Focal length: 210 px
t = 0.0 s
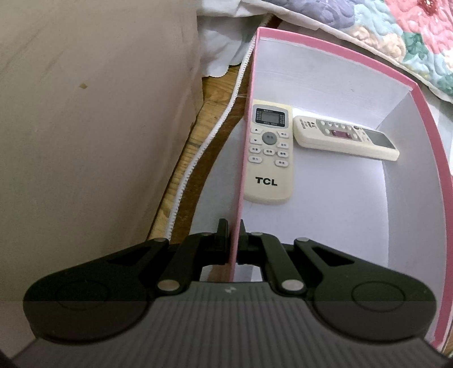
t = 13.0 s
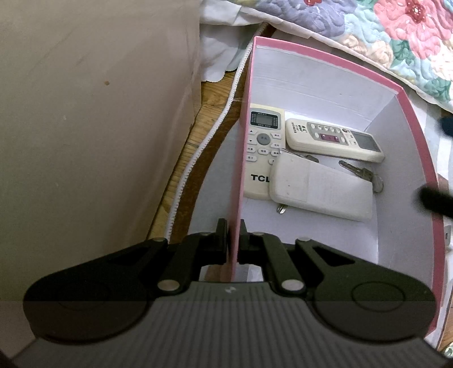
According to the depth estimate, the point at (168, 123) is 18 cm from the camera.
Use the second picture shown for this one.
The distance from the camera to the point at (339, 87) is 22 cm.
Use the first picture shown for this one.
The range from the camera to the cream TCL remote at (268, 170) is 21 cm.
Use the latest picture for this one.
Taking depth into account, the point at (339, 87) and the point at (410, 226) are 19 cm apart.
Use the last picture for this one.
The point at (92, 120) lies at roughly 9 cm from the camera.
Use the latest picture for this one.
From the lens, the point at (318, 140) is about 23 cm away.
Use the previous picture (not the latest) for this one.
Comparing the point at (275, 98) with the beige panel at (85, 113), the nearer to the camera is the beige panel at (85, 113).
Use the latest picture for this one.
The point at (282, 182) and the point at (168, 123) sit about 12 cm from each other.
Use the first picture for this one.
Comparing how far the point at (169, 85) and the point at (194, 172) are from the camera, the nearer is the point at (169, 85).
